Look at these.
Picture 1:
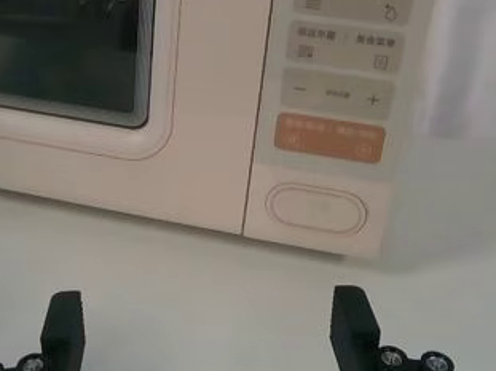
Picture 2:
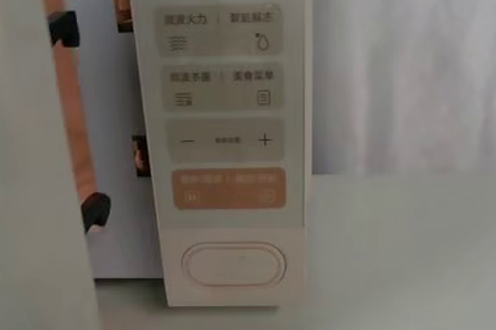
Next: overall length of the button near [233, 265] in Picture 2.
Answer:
I'd say 58mm.
